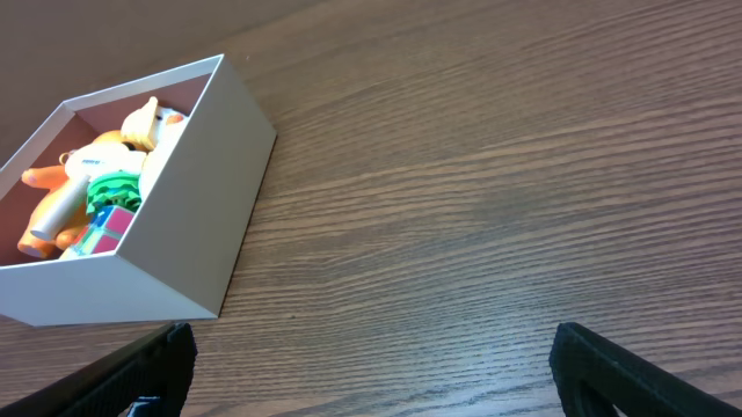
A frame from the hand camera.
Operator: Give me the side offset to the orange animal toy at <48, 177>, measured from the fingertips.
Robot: Left by 0.267 m.
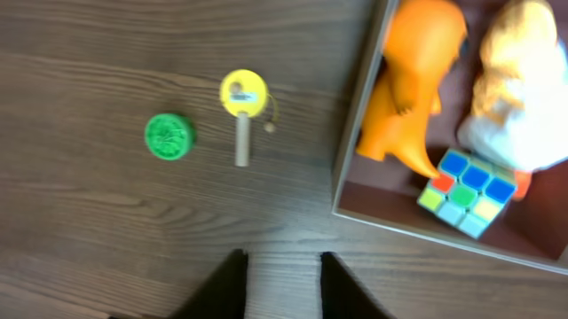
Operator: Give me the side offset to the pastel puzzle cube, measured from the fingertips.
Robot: Right by 0.154 m.
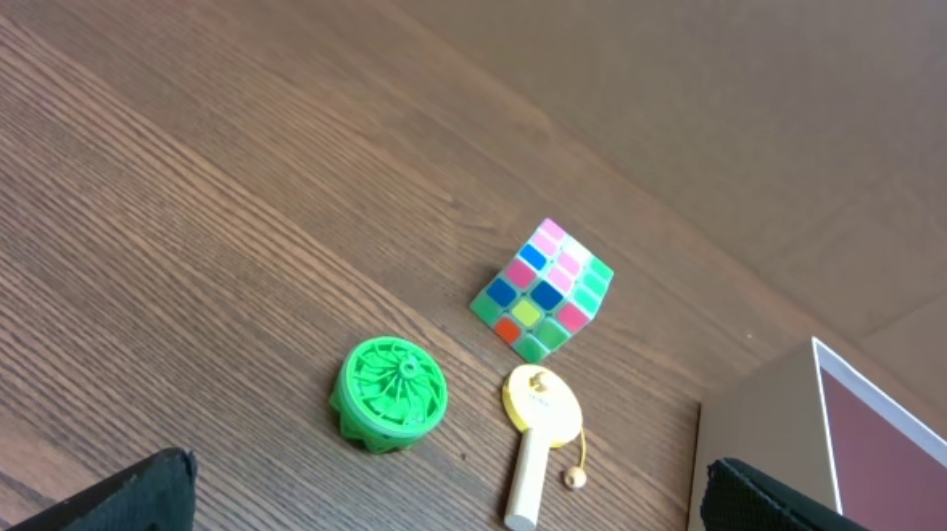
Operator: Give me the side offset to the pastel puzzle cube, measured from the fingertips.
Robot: Right by 0.049 m.
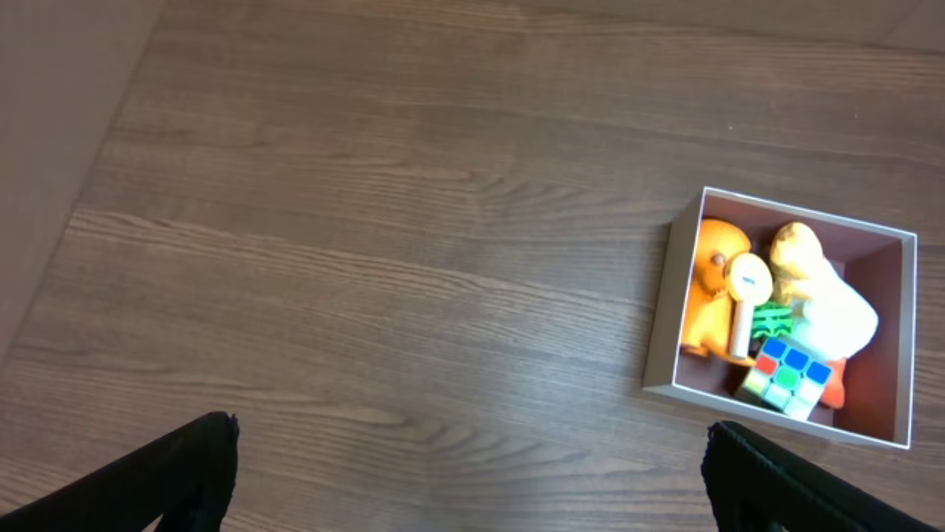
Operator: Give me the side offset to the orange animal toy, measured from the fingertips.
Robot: Right by 0.244 m.
